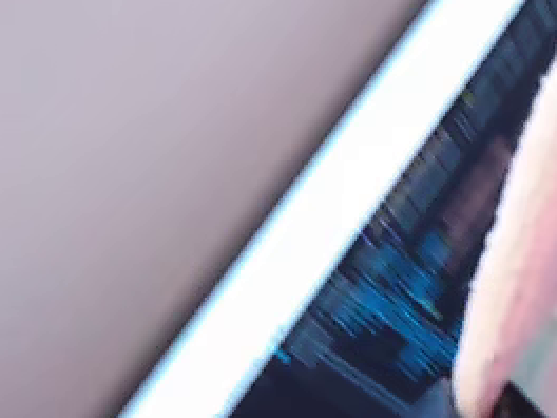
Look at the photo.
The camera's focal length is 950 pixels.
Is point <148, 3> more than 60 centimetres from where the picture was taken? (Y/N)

N

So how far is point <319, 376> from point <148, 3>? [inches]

about 5.5 inches

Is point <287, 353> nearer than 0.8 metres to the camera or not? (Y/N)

Y

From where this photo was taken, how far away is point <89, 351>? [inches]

about 13.4 inches

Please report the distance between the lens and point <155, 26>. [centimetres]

about 34.0 centimetres

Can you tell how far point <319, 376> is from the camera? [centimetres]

about 32.0 centimetres

